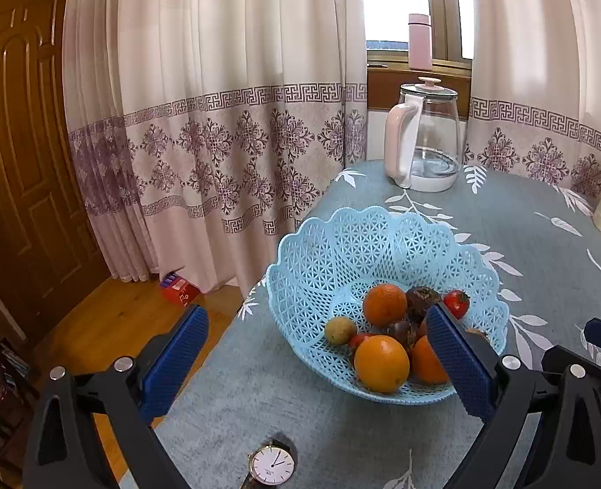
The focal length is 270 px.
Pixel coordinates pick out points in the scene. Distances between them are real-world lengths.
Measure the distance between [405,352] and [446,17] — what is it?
0.860m

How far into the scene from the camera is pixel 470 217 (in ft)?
1.214

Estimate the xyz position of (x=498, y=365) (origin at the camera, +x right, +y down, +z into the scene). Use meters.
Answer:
(0.060, 0.038, 0.061)

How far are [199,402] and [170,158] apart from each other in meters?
1.010

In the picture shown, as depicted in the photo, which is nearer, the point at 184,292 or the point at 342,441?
the point at 342,441

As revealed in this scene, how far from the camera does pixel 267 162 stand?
0.740 metres

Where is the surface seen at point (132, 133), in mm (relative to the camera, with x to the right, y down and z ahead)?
(-681, -429, 874)

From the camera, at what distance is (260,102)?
0.644 metres

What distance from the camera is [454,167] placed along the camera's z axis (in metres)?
0.453

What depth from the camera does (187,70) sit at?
0.723 metres

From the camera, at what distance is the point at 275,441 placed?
0.151 metres

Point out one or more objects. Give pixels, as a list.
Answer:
- door (13, 161)

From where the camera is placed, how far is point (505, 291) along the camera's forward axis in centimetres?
24.7

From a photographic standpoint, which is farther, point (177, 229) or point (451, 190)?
point (177, 229)

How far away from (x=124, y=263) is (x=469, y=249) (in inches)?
61.70

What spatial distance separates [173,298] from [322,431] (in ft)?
4.151

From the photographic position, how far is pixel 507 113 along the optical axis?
45.9 centimetres

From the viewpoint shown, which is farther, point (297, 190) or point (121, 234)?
point (121, 234)
